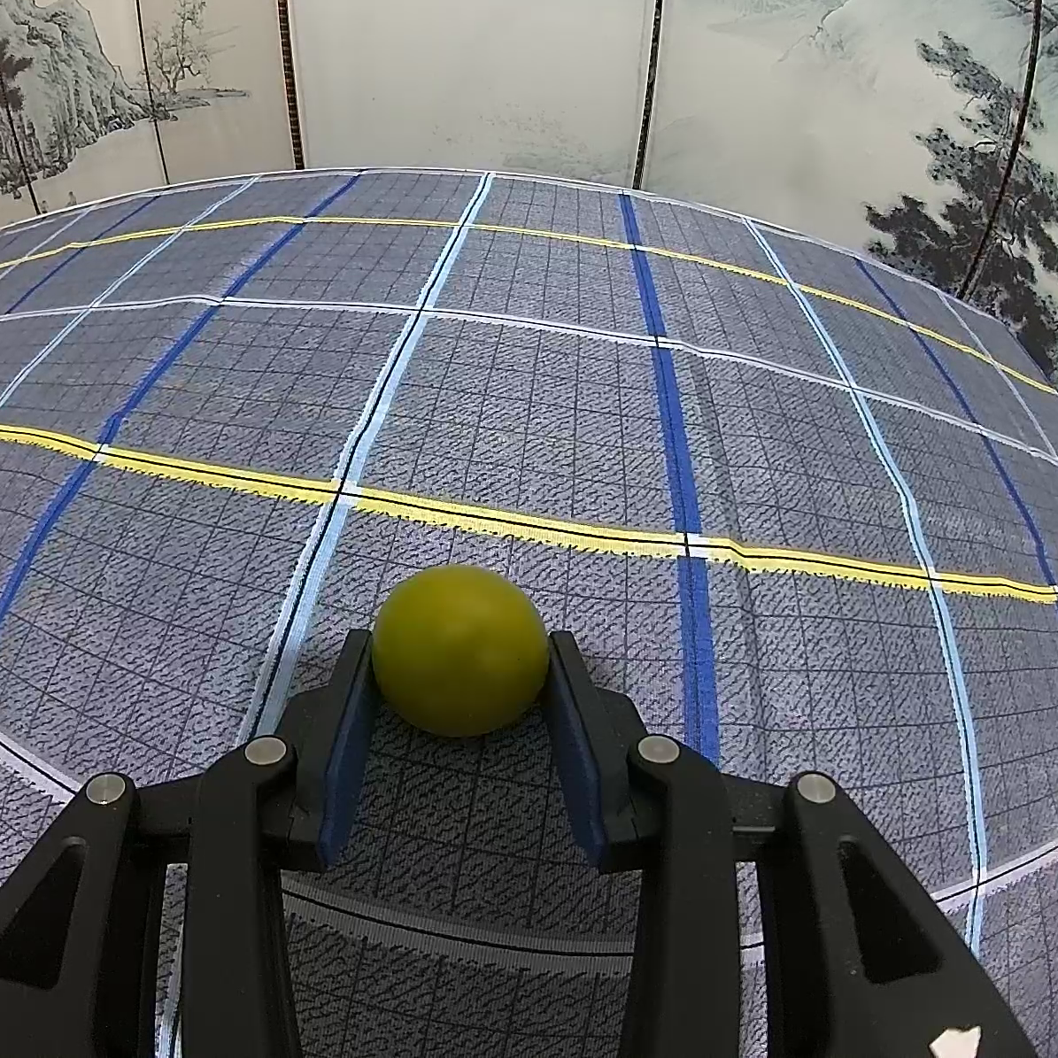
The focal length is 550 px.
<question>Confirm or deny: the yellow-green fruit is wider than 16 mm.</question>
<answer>yes</answer>
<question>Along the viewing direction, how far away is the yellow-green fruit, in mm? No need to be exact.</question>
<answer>97 mm</answer>
